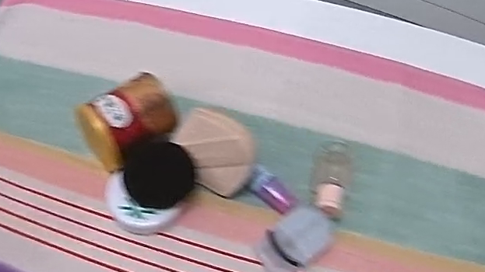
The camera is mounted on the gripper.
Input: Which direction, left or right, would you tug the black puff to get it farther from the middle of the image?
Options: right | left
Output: left
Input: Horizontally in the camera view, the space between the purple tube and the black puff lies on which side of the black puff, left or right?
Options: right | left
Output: right
